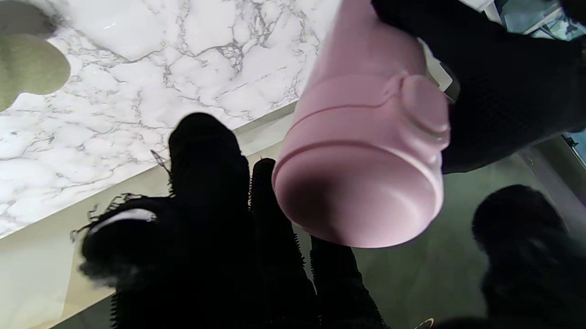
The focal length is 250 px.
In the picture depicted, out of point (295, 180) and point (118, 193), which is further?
point (118, 193)

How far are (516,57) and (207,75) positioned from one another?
285mm

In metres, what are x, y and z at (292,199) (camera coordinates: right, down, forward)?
(0.000, 0.013, 0.096)

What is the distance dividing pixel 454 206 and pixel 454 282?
0.225 m

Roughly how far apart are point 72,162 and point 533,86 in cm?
43.6

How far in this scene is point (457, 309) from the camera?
663 millimetres

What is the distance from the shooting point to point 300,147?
8.8cm

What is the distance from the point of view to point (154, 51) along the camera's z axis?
230 mm

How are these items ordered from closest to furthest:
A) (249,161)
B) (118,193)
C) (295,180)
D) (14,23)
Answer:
(295,180) → (14,23) → (118,193) → (249,161)

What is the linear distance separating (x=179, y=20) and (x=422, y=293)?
30.68 inches

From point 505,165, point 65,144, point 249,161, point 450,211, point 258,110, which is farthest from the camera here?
point 505,165

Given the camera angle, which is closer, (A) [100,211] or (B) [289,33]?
(B) [289,33]

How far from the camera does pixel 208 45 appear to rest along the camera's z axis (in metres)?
0.261

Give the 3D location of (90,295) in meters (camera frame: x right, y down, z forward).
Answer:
(-0.382, 0.248, 0.455)

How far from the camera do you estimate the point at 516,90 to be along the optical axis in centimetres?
11.9

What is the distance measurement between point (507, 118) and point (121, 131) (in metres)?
0.367

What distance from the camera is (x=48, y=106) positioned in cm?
21.7

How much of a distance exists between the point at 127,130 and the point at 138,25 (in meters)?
0.157

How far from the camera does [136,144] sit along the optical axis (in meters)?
0.353

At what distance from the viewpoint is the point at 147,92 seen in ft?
0.893

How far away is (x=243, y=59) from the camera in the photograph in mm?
316

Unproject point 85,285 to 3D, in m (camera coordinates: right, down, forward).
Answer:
(-0.395, 0.231, 0.458)

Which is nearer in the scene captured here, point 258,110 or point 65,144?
point 65,144
